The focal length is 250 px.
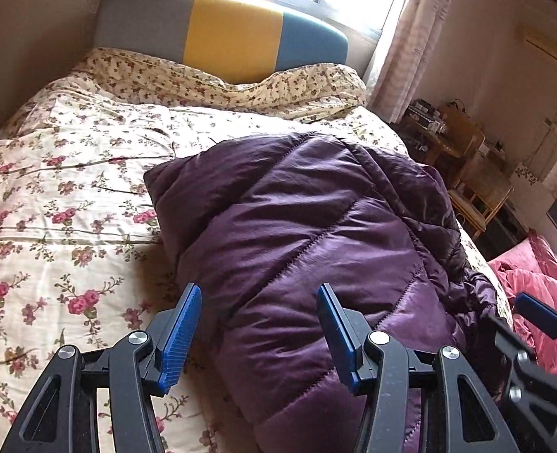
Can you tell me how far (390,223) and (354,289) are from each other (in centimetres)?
6.2

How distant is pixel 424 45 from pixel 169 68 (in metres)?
1.38

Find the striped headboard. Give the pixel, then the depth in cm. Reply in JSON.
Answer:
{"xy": [227, 32], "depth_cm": 76.5}

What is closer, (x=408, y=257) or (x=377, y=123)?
(x=408, y=257)

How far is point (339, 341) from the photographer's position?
0.08 metres

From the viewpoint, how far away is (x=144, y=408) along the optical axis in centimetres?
4.4

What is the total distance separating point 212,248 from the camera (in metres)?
0.16

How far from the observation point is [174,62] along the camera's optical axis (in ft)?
2.37

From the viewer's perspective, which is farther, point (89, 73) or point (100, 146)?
point (89, 73)

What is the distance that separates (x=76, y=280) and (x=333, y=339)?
0.22 meters

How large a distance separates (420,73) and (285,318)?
1.73 m

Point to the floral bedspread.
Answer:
[33, 214]

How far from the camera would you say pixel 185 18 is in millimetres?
670

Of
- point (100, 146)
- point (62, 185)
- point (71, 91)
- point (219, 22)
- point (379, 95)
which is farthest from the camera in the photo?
point (379, 95)

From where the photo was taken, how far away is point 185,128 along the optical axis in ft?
1.69

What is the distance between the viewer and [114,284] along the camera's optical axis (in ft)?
0.61

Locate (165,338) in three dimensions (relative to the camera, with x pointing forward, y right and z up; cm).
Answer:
(7.5, -3.8, -3.9)

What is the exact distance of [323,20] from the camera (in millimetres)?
1071

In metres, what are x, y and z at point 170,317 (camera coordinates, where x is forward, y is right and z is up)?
(0.087, -0.041, -0.035)
